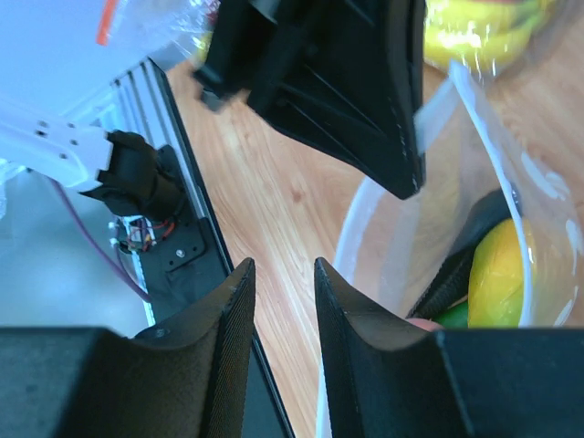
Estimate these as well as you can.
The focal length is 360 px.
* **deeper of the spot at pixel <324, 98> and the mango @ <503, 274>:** the mango @ <503, 274>
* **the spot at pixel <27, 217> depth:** 63.2 centimeters
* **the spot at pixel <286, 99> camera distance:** 15.1 centimeters
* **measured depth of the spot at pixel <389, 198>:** 18.1 centimeters
